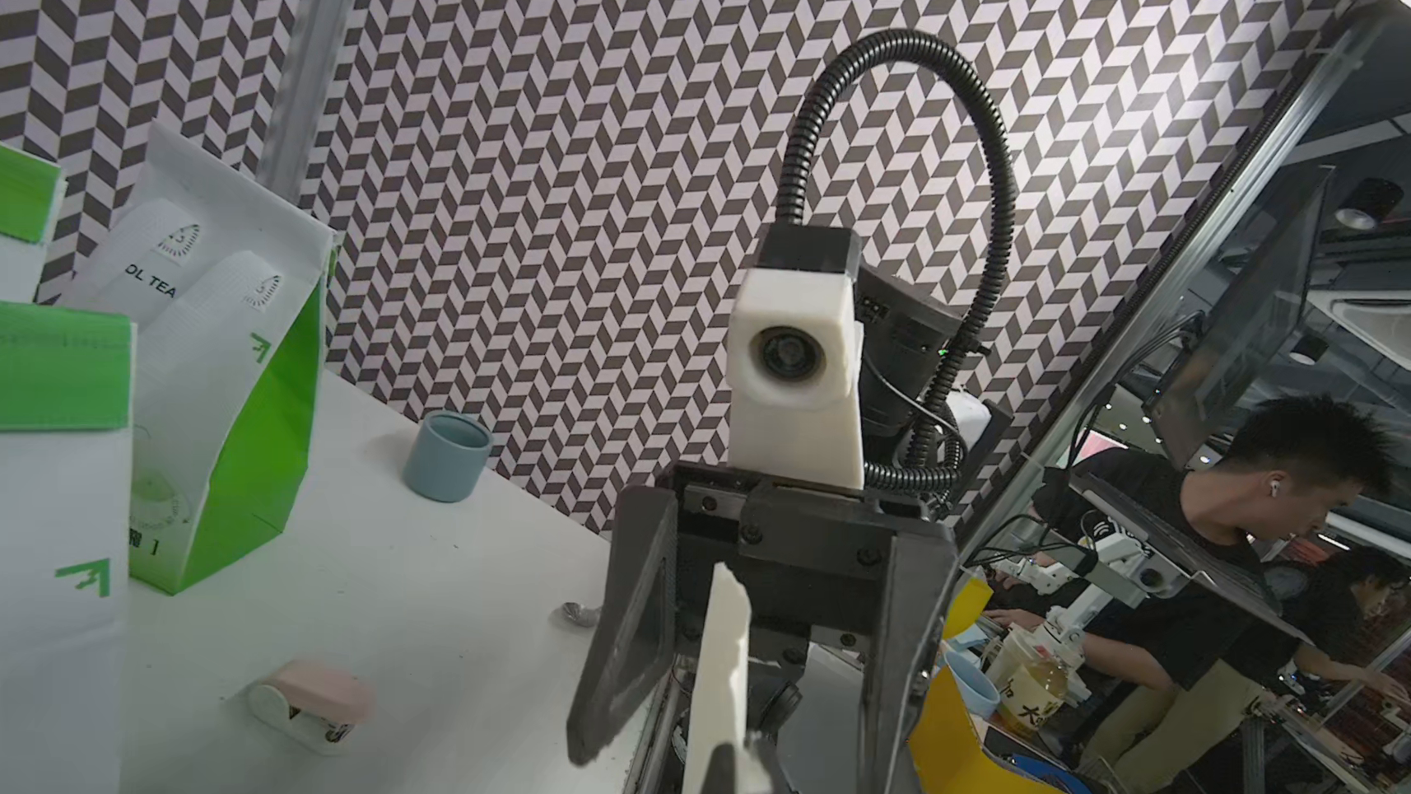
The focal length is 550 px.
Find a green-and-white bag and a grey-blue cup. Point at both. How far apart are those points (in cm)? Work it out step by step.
Green-and-white bag: pixel (208, 261), depth ≈ 35.1 cm
Grey-blue cup: pixel (449, 450), depth ≈ 58.9 cm
Difference across the image ≈ 12.2 cm
Depth difference = 58.9 - 35.1 = 23.8 cm
Straight-line distance = √(difference across the image² + depth difference²) = √(12.2² + 23.8²) = 26.7 cm
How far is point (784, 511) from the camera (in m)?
0.184
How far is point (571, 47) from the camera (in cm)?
65.0
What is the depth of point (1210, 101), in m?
0.610
